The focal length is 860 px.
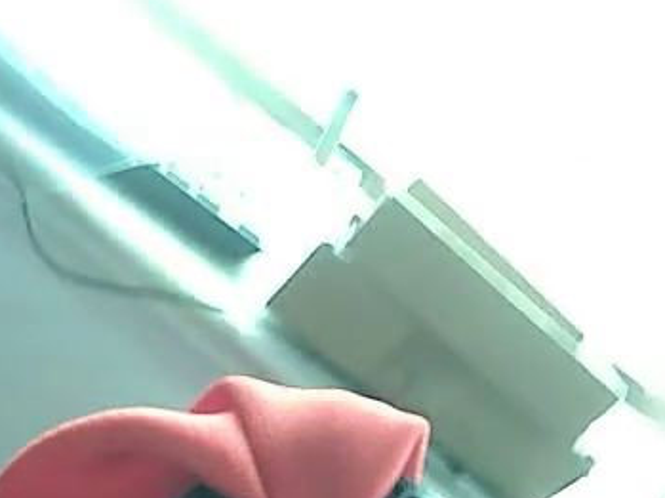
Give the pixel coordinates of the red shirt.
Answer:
(298,476)

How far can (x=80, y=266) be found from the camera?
0.547 meters

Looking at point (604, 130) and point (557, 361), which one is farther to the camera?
point (604, 130)

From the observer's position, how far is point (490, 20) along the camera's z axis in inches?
40.37

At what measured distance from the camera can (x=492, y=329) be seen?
21.00 inches

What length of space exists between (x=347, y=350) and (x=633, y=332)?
655mm

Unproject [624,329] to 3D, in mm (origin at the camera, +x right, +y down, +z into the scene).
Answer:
(372, 102, 1092)

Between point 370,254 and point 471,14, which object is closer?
point 370,254

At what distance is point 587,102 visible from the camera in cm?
102.4

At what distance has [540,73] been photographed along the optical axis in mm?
1028

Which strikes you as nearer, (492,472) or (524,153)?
(492,472)

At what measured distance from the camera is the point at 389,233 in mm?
543

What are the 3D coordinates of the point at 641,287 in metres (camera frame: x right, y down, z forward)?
(0.384, 0.047, 1.069)

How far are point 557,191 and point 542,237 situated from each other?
60 millimetres

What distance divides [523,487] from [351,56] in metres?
0.668

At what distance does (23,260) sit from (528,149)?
67.8 centimetres

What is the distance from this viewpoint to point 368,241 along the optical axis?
1.791ft

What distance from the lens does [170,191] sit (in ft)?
2.060
